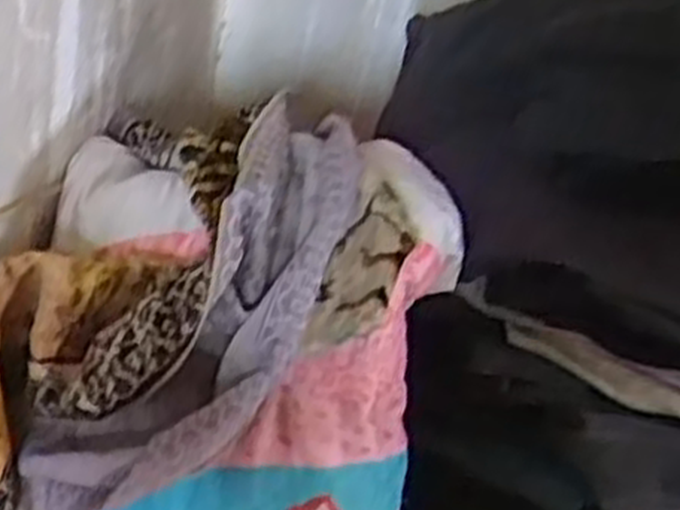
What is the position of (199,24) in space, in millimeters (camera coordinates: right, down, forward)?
(-168, -269, 1235)

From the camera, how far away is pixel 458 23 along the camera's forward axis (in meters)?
0.936

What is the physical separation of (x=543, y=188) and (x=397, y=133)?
16.2 centimetres

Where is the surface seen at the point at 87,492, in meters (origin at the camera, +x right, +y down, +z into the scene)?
(-0.196, 0.185, 0.790)

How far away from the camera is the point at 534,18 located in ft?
2.806

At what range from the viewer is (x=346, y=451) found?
0.831 meters

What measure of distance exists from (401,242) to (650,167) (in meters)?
0.199

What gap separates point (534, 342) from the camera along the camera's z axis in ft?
3.105

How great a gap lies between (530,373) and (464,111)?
0.752 feet

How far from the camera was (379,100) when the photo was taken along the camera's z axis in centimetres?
140.6

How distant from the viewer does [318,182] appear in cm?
83.3

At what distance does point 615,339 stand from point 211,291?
34.3 cm

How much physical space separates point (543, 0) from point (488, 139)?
0.379 feet

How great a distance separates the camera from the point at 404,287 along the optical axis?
843mm

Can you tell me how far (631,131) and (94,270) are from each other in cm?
41.5

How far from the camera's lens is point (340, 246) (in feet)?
2.707

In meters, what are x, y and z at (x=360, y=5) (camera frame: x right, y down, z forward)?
(0.018, -0.299, 1.309)

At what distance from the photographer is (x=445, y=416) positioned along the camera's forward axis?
95.3 centimetres
